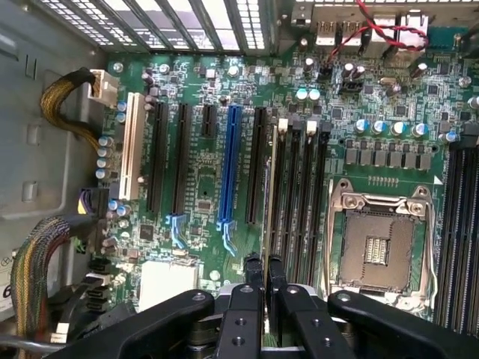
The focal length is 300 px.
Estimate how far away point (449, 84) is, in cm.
21.3
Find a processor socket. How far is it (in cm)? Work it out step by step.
Position in the image: (378, 242)
Opposite edges: (326, 238), (432, 248)
Span in pixels = sqrt((432 - 326)**2 + (248 - 238)**2) = 106 px
Physical span ~ 7.6 cm
Depth = focal length * physical span / span in pixels = 300 * 7.6 / 106 = 21.5 cm
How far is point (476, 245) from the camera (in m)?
0.208
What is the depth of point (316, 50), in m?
0.222
